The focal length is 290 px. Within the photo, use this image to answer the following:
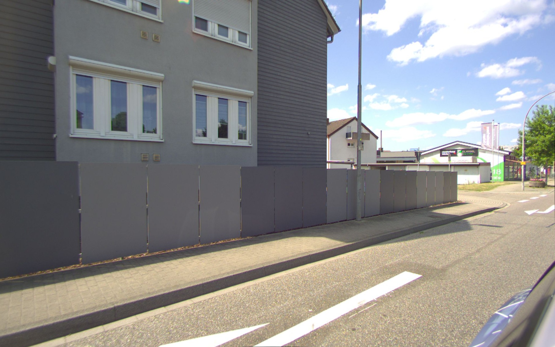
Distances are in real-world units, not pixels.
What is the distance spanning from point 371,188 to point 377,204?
62 cm

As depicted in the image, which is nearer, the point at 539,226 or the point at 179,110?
the point at 179,110

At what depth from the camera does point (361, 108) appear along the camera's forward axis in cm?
813

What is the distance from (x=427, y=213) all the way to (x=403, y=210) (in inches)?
29.4

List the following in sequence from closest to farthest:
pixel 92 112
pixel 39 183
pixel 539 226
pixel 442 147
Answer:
pixel 39 183 < pixel 92 112 < pixel 539 226 < pixel 442 147

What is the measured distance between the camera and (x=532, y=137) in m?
30.4

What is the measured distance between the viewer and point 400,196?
33.1 feet

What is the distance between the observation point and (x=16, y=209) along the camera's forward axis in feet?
11.9

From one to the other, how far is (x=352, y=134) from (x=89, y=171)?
47525mm

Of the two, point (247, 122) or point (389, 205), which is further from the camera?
point (389, 205)

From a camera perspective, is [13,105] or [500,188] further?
[500,188]

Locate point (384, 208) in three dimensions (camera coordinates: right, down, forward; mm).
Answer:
(3614, 1210, 9406)

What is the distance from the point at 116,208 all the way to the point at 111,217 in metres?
0.14

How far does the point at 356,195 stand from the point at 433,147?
48.8 metres

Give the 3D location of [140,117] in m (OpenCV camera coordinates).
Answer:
(-2.97, -1.14, 6.42)

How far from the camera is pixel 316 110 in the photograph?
11.6 m

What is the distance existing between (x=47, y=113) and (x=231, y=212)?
15.2 ft

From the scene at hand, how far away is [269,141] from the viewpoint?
10.1 metres

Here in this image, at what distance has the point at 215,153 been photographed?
7.49 meters

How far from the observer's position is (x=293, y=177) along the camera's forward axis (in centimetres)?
674

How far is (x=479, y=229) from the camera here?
774 cm

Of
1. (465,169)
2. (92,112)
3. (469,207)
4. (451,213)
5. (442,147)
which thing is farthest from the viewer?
(442,147)

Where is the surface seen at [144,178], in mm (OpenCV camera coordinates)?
(-2077, 129, 4615)
